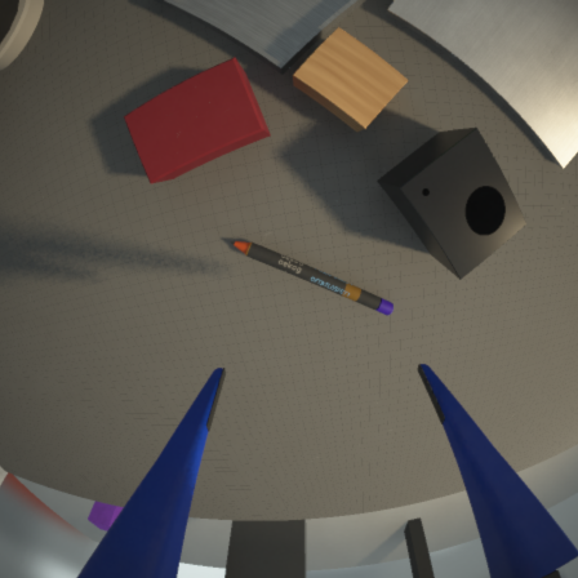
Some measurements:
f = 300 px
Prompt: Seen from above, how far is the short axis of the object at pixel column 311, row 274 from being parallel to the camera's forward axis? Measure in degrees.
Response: 23

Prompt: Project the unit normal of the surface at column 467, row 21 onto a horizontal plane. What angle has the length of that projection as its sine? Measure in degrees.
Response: 18

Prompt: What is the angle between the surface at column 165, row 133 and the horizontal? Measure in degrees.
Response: 0

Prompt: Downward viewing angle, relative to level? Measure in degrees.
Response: 66

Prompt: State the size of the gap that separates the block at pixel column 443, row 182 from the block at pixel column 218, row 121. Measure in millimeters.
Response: 71

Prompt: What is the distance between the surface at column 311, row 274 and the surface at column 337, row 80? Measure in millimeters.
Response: 119

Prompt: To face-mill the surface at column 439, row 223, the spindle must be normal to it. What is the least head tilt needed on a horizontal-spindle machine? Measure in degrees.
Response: 90

